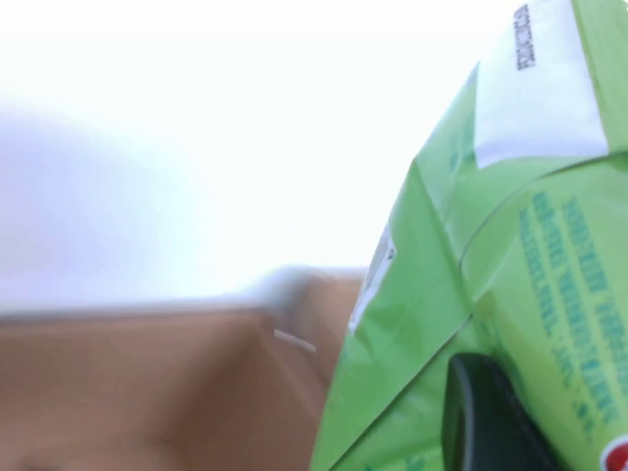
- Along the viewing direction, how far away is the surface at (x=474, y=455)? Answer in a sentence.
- The camera is 80 mm from the surface at (x=474, y=455).
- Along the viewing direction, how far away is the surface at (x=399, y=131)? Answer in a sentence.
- The camera is 429 mm from the surface at (x=399, y=131).
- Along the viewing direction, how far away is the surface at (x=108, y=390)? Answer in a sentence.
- The camera is 373 mm from the surface at (x=108, y=390).
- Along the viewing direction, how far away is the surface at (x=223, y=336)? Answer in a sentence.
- The camera is 400 mm from the surface at (x=223, y=336).
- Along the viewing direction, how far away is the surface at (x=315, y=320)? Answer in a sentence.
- The camera is 419 mm from the surface at (x=315, y=320).
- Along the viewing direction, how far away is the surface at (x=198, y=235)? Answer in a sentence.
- The camera is 360 mm from the surface at (x=198, y=235).
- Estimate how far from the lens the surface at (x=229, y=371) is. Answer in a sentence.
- Its depth is about 419 mm.
